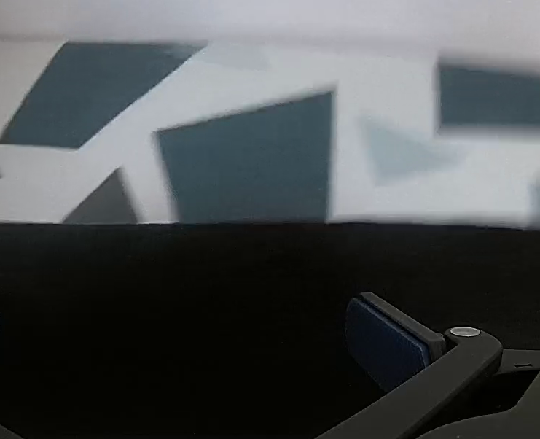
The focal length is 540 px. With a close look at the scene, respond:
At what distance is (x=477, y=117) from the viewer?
0.946 feet

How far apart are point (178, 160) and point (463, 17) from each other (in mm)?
200

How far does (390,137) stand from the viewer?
0.284 m

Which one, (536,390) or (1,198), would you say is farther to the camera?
(1,198)

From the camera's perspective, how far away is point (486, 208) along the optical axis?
0.817ft

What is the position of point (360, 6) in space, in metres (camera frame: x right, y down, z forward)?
(0.061, -0.131, 0.321)

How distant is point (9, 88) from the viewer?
34.0 centimetres

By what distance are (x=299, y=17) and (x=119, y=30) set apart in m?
0.131

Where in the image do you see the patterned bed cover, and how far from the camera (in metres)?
(240,156), 0.284 metres

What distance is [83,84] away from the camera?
0.336m

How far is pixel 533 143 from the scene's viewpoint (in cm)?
27.3

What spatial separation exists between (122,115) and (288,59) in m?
0.110

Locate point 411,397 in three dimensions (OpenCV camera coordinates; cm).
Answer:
(2.2, 2.6, 7.6)

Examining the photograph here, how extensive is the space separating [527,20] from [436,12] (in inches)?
2.47

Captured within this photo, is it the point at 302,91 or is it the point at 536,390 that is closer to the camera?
the point at 536,390

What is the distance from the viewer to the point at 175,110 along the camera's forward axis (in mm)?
312

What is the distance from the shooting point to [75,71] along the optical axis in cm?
34.7
